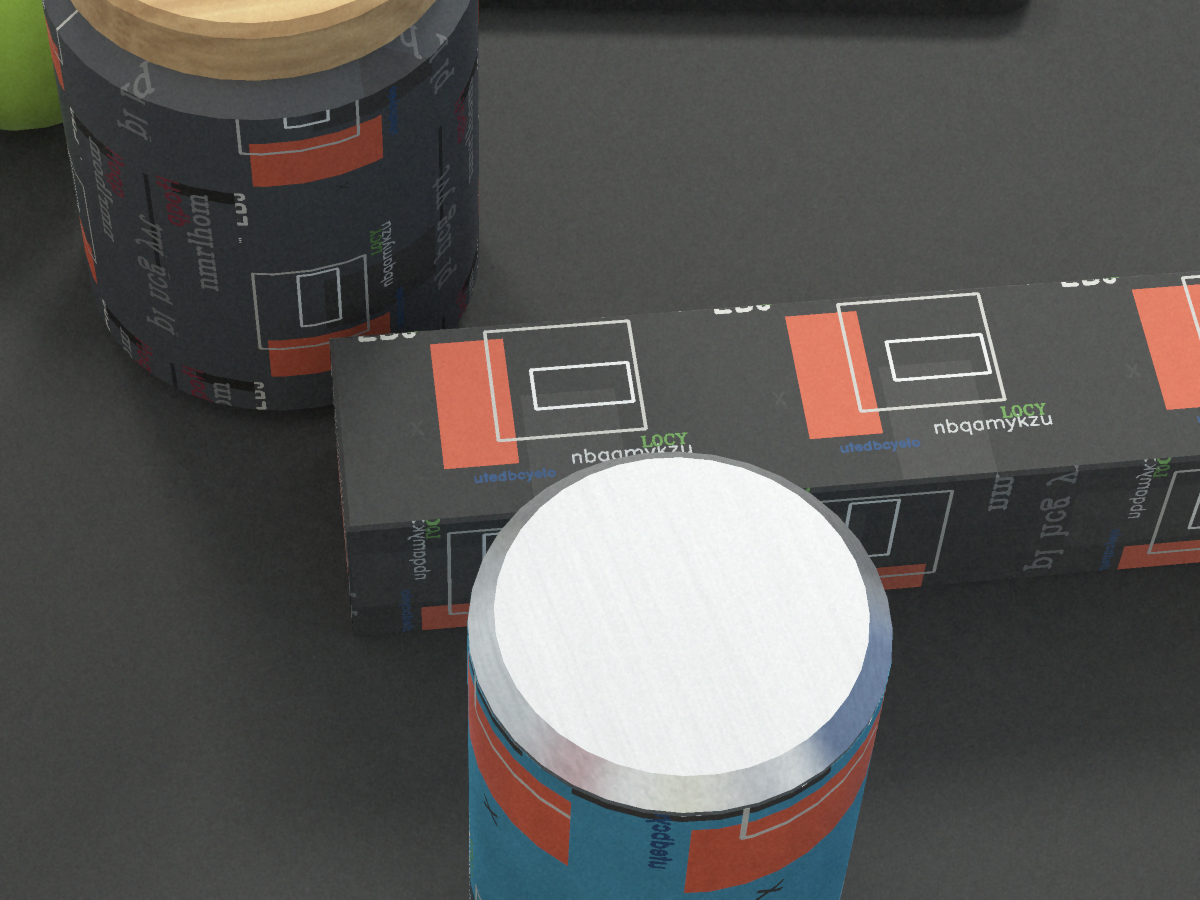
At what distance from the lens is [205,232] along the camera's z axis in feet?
1.874

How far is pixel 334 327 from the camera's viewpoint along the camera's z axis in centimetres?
59.8

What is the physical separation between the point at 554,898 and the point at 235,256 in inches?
6.43

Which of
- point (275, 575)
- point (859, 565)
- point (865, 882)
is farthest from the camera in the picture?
point (275, 575)

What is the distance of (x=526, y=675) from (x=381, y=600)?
139mm

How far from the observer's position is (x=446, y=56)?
22.05 inches

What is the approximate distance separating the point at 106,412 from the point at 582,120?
0.132m

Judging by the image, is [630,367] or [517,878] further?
[630,367]

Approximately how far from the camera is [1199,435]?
0.580 metres

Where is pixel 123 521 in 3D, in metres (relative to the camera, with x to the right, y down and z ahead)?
(-0.098, 0.015, 0.606)

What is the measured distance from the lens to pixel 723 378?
58.4 cm

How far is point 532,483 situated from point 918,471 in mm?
75

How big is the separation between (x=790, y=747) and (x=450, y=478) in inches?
5.72

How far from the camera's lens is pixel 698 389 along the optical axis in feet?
1.910

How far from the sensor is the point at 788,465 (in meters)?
0.572

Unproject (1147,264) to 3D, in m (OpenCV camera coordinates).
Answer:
(0.122, -0.041, 0.655)

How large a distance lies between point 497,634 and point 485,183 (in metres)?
0.230

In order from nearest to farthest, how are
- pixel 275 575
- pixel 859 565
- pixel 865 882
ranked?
1. pixel 859 565
2. pixel 865 882
3. pixel 275 575

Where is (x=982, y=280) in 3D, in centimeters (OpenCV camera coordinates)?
(8.5, -3.7, 65.1)

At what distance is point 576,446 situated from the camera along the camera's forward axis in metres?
0.573

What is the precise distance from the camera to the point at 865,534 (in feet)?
1.915

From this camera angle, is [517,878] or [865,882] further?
[865,882]

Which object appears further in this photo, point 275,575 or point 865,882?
point 275,575
